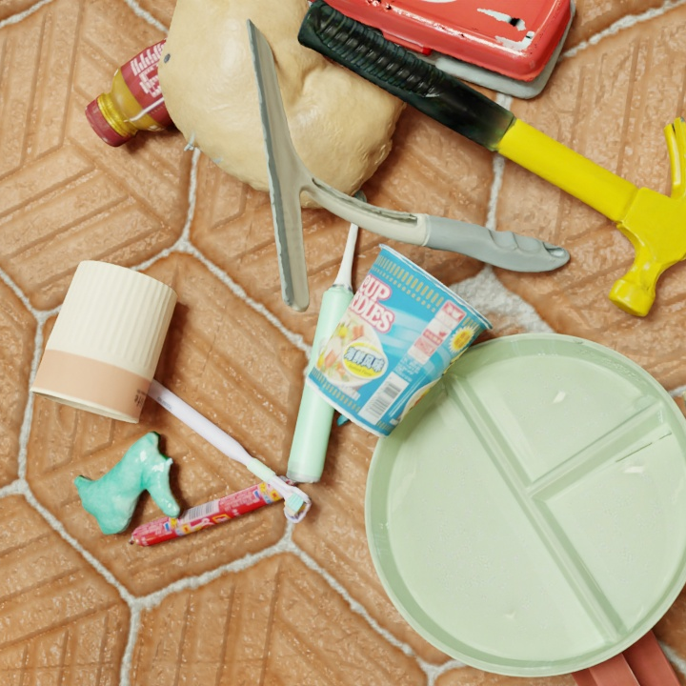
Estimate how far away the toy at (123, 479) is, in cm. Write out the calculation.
Opposite edges: (83, 508), (172, 460)
Actual size across the line of sight ≈ 8.1 cm
Apparent size = sqrt((172 - 83)^2 + (508 - 460)^2) = 101 px
Focal length ≈ 870 px
Distance = focal length * actual size / apparent size = 870 * 8.1 / 101 = 69.8 cm
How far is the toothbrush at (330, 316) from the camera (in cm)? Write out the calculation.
Opposite edges: (354, 224), (302, 482)
Actual size across the line of sight ≈ 19.8 cm
Apparent size = sqrt((354 - 302)^2 + (482 - 224)^2) = 263 px
Distance = focal length * actual size / apparent size = 870 * 19.8 / 263 = 65.5 cm
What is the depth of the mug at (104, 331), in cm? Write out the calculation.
Opposite edges: (129, 269), (81, 409)
Actual size across the line of sight ≈ 11.6 cm
Apparent size = sqrt((129 - 81)^2 + (409 - 269)^2) = 148 px
Distance = focal length * actual size / apparent size = 870 * 11.6 / 148 = 68.2 cm
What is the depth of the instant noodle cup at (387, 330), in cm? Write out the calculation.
Opposite edges: (438, 280), (340, 413)
Actual size across the line of sight ≈ 11.5 cm
Apparent size = sqrt((438 - 340)^2 + (413 - 280)^2) = 165 px
Distance = focal length * actual size / apparent size = 870 * 11.5 / 165 = 60.6 cm
